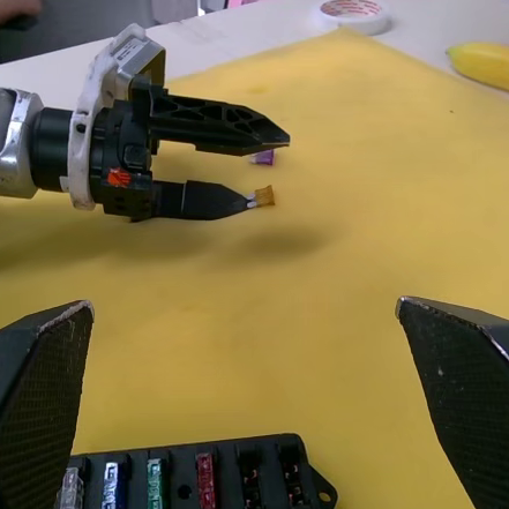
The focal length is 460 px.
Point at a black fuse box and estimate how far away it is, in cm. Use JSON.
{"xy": [242, 495], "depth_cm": 16.7}
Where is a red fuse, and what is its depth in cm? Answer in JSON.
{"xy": [207, 466], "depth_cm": 17.1}
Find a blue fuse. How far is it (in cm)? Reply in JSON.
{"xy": [114, 487], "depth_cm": 16.7}
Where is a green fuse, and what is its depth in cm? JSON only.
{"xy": [155, 466], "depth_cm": 17.2}
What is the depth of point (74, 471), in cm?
17.2
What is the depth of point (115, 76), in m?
0.28
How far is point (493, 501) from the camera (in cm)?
7.2
